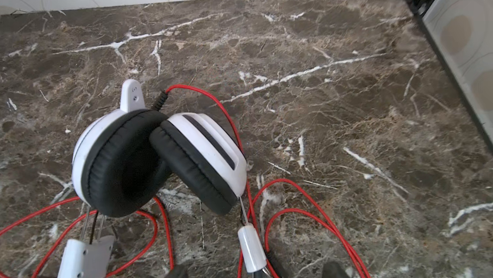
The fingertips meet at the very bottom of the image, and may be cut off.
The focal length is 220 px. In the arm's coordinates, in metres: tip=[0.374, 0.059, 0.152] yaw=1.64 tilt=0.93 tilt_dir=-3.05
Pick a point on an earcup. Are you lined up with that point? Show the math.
Earcup: pixel (176, 149)
Where the gripper would land if lowered straight down: (258, 271)
Offset right in the image ~ -0.061 m
Offset up in the image ~ 0.079 m
Image right, in the arm's axes = (cos(yaw), sin(yaw)) = (cos(1.64), sin(1.64)) = (-0.069, 0.998)
Image up, in the arm's axes = (-sin(yaw), cos(yaw)) = (-0.998, -0.069)
Move = offset right * image right + offset up * image up = -0.061 * (-0.069, 0.998) + 0.079 * (-0.998, -0.069) = (-0.075, -0.066) m
Goal = tip + move = (0.374, 0.059) + (-0.075, -0.066) = (0.299, -0.007) m
Length of the move = sqrt((-0.075)**2 + (-0.066)**2) = 0.100 m
Lined up (within 0.02 m)? 0.100 >= 0.02, so no
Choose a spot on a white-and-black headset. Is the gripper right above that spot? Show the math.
White-and-black headset: pixel (137, 145)
Where the gripper would land if lowered straight down: (258, 271)
Offset right in the image ~ -0.101 m
Offset up in the image ~ 0.091 m
Image right, in the arm's axes = (cos(yaw), sin(yaw)) = (cos(1.64), sin(1.64)) = (-0.069, 0.998)
Image up, in the arm's axes = (-sin(yaw), cos(yaw)) = (-0.998, -0.069)
Move = offset right * image right + offset up * image up = -0.101 * (-0.069, 0.998) + 0.091 * (-0.998, -0.069) = (-0.084, -0.107) m
Goal = tip + move = (0.374, 0.059) + (-0.084, -0.107) = (0.290, -0.048) m
Length of the move = sqrt((-0.084)**2 + (-0.107)**2) = 0.136 m
Lined up (within 0.02 m)? 0.136 >= 0.02, so no
